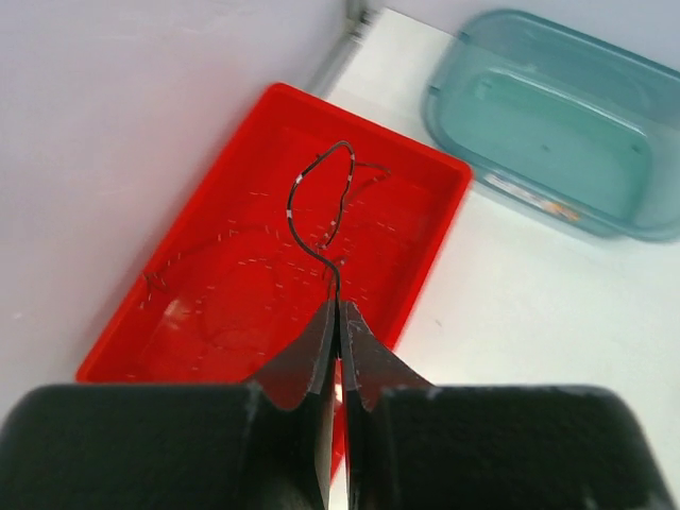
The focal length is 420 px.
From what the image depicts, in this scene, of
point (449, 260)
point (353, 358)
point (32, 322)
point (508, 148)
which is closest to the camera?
point (353, 358)

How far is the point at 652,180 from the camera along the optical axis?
0.572 m

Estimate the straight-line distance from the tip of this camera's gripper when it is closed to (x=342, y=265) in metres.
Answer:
0.399

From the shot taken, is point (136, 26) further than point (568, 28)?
No

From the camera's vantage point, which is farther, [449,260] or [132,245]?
[449,260]

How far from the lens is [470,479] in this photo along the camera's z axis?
0.095 ft

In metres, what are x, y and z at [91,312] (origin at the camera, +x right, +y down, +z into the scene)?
(-0.280, 0.057, 0.462)

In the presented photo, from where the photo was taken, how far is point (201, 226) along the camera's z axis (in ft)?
1.713

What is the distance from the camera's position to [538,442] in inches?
1.19

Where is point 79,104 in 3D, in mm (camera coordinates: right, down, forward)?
(-209, -124, 326)

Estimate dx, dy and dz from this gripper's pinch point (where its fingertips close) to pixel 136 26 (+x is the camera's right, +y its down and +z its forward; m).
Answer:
(-0.168, -0.211, 0.190)

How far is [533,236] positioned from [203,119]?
1.473 feet

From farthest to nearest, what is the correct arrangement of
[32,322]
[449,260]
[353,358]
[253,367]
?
[449,260]
[253,367]
[32,322]
[353,358]

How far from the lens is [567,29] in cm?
55.9

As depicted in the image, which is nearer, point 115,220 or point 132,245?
point 115,220

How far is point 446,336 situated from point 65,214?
1.416 ft

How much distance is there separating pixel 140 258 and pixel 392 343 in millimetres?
313

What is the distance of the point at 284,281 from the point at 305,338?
1.447 ft

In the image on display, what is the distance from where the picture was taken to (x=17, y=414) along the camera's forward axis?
0.032 m

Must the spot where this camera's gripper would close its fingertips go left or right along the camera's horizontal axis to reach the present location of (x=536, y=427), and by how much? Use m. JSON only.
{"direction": "right", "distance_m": 0.016}

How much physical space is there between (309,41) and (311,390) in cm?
65.7

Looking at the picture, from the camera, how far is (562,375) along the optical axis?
1.680 ft

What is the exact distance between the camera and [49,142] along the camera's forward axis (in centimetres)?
31.9

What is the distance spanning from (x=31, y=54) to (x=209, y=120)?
224mm

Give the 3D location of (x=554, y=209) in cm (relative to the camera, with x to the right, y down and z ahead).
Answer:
(27.1, -6.6, 53.1)

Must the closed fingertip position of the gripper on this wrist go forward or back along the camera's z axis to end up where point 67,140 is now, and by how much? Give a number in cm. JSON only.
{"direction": "forward", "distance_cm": 18.3}

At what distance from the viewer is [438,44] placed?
0.655 metres
